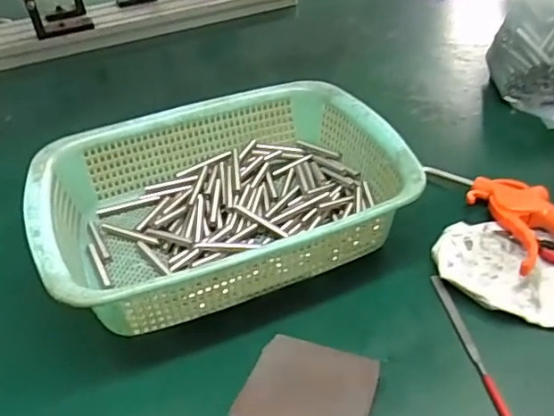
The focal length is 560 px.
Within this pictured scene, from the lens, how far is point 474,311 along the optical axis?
42.5 cm

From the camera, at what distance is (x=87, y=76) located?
0.906 metres

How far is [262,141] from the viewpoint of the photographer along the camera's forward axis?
0.590 metres

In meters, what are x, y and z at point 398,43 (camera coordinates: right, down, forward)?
(0.170, -0.230, 0.778)

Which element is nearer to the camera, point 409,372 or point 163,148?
point 409,372

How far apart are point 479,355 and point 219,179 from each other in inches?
11.33

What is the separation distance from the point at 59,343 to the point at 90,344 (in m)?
0.024

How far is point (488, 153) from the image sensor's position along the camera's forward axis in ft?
2.207

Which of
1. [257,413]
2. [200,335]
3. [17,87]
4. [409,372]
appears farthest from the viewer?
[17,87]

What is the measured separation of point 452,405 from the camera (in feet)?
1.235

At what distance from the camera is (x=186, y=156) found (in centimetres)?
56.9

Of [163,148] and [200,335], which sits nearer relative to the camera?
[200,335]

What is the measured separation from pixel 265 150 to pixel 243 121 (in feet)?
0.120

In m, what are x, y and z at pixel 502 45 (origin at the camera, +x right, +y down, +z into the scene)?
(0.262, -0.189, 0.639)

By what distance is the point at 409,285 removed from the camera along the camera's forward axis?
17.96 inches

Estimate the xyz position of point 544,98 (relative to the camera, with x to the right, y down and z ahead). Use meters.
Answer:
(0.306, -0.125, 0.628)

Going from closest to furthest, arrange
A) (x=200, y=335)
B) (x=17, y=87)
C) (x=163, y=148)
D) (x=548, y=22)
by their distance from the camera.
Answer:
1. (x=200, y=335)
2. (x=163, y=148)
3. (x=548, y=22)
4. (x=17, y=87)

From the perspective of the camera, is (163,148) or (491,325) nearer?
(491,325)

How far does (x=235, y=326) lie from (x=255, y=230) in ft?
0.319

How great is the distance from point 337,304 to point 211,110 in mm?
235

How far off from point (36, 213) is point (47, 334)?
99 millimetres

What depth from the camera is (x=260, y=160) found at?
560 millimetres

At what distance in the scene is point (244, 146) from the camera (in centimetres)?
58.4
